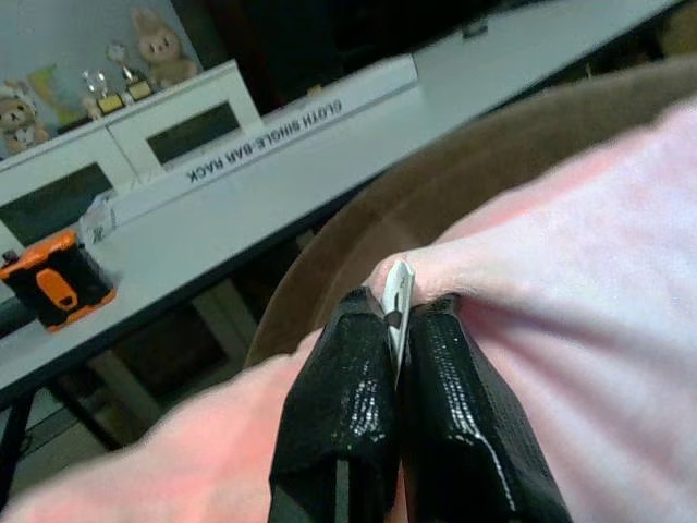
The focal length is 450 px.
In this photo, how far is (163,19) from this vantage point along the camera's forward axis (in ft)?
3.609

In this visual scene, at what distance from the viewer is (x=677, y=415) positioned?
3.55 inches

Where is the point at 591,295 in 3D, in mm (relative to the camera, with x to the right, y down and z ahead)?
(54, 8, 101)

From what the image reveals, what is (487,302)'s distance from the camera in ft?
0.315

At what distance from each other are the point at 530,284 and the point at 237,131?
104.8 centimetres

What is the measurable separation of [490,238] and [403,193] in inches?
15.92

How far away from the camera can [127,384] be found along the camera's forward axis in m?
1.072

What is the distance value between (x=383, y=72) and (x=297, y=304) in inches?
21.91

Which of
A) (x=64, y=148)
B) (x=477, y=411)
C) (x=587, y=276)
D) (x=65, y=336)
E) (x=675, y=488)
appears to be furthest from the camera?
(x=64, y=148)

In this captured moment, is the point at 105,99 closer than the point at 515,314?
No

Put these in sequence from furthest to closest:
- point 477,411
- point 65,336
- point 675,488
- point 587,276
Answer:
point 65,336 > point 587,276 > point 675,488 > point 477,411

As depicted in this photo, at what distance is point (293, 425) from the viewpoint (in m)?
0.062

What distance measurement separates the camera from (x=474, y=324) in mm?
97

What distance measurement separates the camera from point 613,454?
8.7 centimetres

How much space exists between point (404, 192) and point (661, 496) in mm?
439

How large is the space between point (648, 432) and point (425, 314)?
0.175ft

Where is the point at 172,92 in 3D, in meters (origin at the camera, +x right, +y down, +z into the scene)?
(-0.390, -0.365, 0.961)

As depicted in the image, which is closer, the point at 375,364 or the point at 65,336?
the point at 375,364

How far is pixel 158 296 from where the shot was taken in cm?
45.6

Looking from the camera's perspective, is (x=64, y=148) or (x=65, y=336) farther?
(x=64, y=148)

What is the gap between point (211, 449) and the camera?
125 mm

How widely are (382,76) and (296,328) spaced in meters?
0.576

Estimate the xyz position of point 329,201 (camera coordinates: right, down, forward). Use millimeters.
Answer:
(-25, -66, 494)
